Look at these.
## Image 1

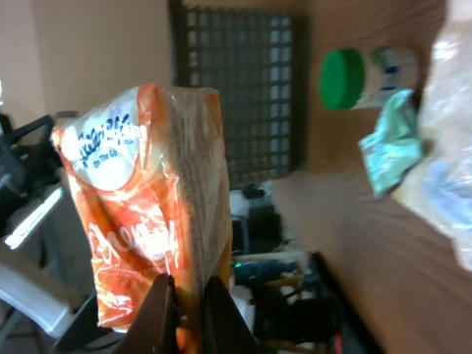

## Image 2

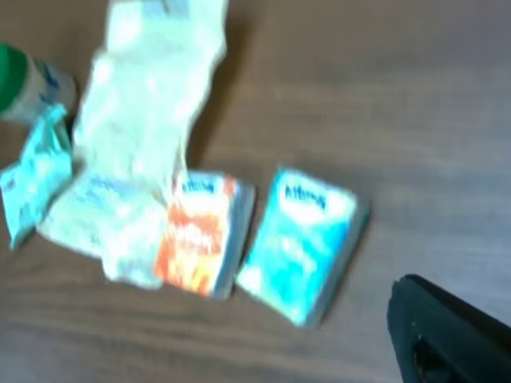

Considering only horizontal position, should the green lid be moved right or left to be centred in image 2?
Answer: right
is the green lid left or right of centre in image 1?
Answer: right
